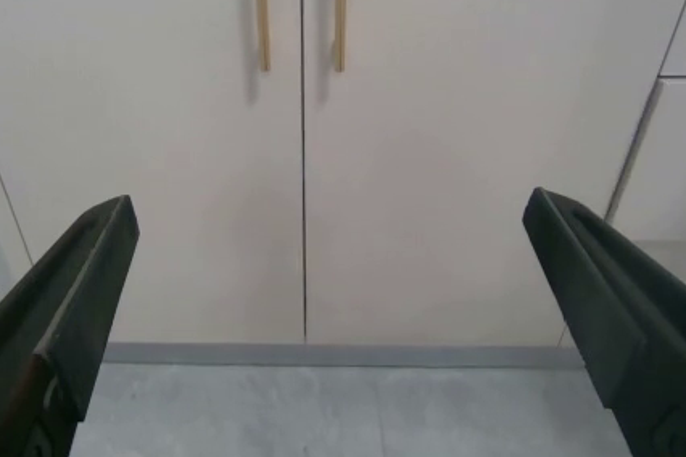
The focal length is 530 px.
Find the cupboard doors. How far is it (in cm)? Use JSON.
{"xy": [425, 131], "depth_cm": 64.8}
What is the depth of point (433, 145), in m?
0.660
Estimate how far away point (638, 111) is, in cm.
62.6
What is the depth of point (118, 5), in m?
0.571
